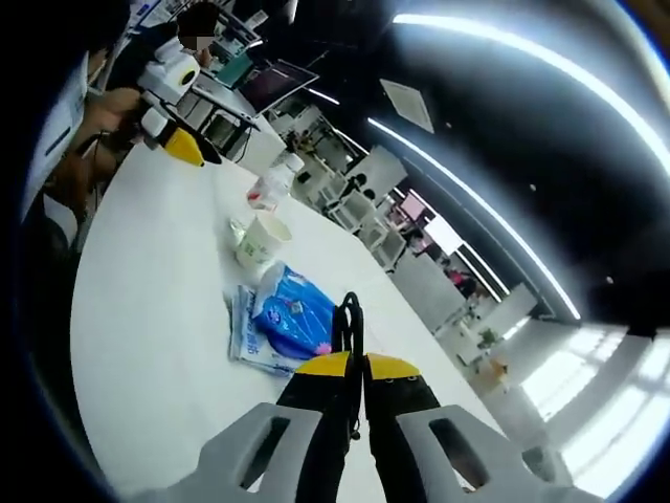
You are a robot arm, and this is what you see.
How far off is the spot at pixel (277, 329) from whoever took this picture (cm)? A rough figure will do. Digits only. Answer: 24
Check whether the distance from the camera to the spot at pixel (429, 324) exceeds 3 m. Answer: Nope
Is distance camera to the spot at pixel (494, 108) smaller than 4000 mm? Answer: Yep
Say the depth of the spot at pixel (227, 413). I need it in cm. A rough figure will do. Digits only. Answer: 14
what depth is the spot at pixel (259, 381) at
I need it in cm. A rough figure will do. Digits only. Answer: 20
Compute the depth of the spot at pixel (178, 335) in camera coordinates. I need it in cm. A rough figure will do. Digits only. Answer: 15
